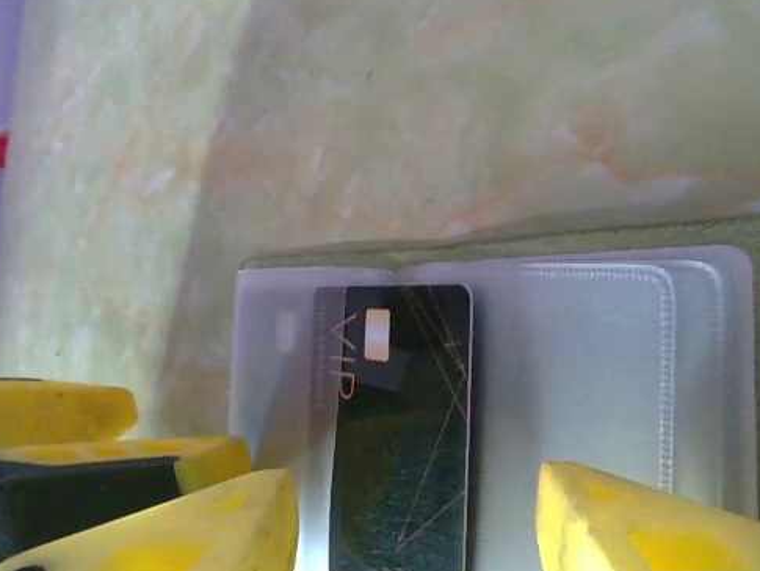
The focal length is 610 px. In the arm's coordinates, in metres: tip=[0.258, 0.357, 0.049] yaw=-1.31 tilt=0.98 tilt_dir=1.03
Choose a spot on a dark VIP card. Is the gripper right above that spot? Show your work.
Dark VIP card: at (403, 338)
Going straight down, the gripper lands at: (547, 469)
Gap right in the picture ≈ -0.031 m
Gap up in the picture ≈ 0.027 m
Picture right, in the arm's axes = (cos(yaw), sin(yaw)) = (cos(-1.31), sin(-1.31)) = (0.258, -0.966)
Picture up, in the arm's axes = (-sin(yaw), cos(yaw)) = (0.966, 0.258)
Move = gap right × picture right + gap up × picture up = -0.031 × (0.258, -0.966) + 0.027 × (0.966, 0.258) = (0.018, 0.037) m
Target = tip + move = (0.258, 0.357) + (0.018, 0.037) = (0.276, 0.394) m
Distance to move = √(0.018² + 0.037²) = 0.041 m
Lined up (within 0.02 m)? 0.041 ≥ 0.02, so no
